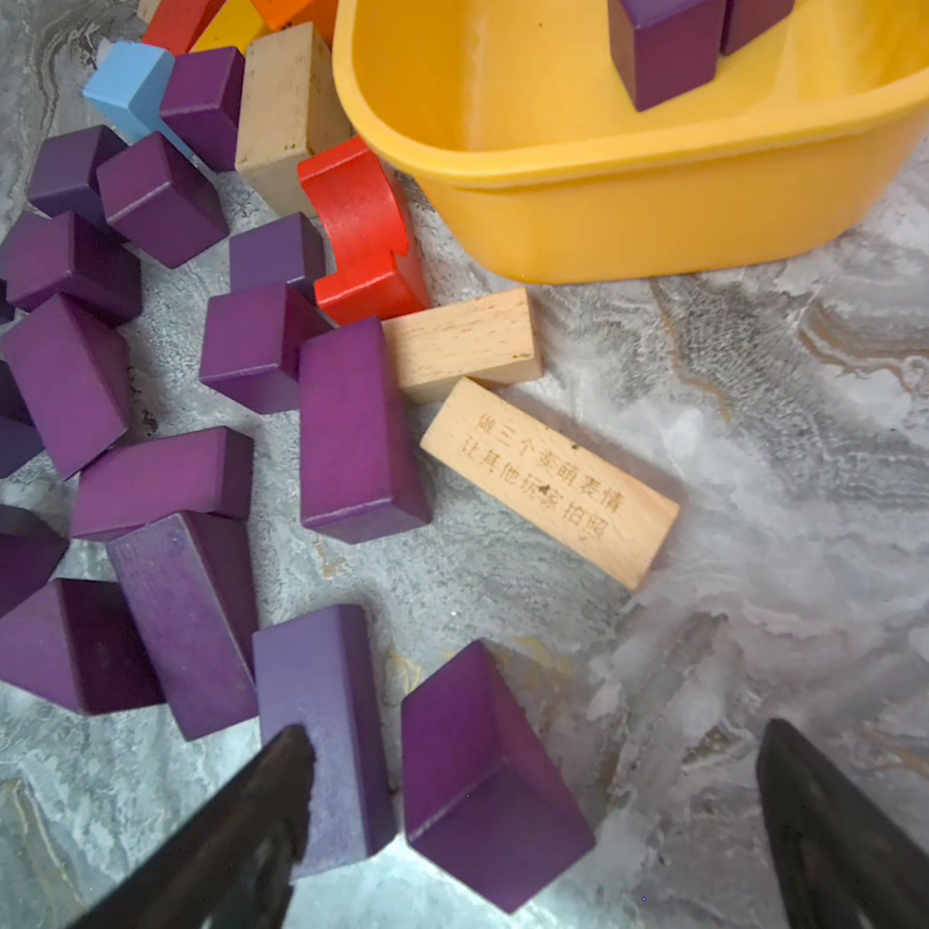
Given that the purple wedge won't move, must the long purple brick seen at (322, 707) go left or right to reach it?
right
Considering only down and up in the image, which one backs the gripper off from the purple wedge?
up
